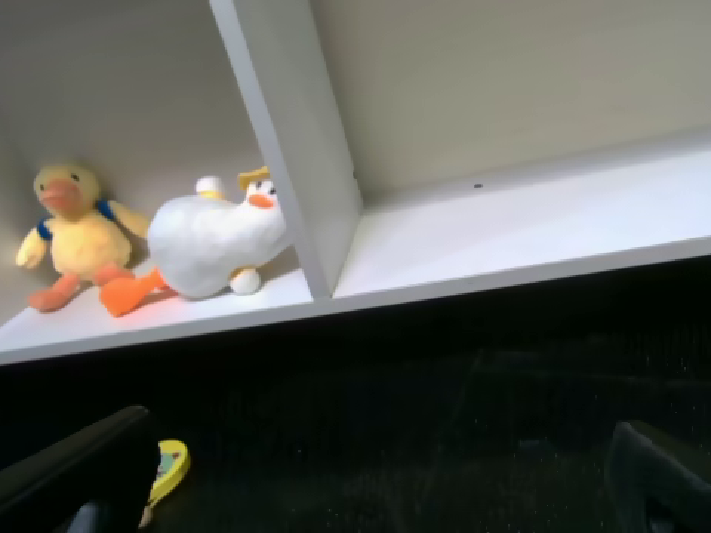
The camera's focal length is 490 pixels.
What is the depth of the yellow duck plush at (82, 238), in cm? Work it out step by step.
Real size ≈ 11.5 cm
Edge pixels: (68, 301), (97, 180)
Apparent size = √((97 - 68)² + (301 - 180)²) = 124 px
Distance from the camera = focal length × real size / apparent size = 490 × 11.5 / 124 = 45.4 cm
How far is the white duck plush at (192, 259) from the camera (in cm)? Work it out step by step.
Real size ≈ 7.4 cm
Edge pixels: (182, 197), (199, 297)
Apparent size = √((199 - 182)² + (297 - 197)²) = 101 px
Distance from the camera = focal length × real size / apparent size = 490 × 7.4 / 101 = 35.9 cm
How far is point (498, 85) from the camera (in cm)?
44.1
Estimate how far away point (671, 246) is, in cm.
28.6
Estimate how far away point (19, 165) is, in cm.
46.3
